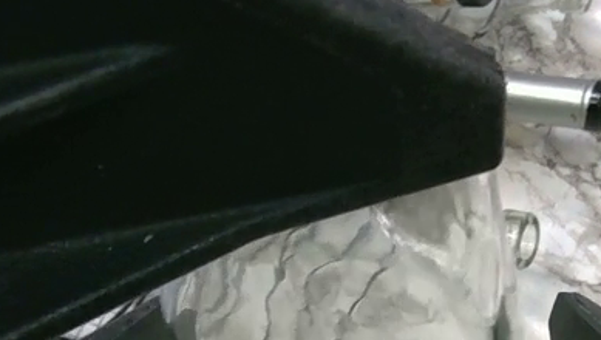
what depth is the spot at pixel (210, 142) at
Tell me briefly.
I'd say 65 millimetres.
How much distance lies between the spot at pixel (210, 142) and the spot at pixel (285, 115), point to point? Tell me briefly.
About 8 millimetres.
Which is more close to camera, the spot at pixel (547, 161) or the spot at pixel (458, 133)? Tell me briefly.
The spot at pixel (458, 133), I think.
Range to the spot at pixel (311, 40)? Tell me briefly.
Close to 58 millimetres.
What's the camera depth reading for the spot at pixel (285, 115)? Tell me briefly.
64 millimetres, roughly.
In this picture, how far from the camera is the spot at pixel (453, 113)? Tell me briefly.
Close to 65 millimetres.
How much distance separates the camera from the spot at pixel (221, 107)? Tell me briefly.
I'd say 62 millimetres.
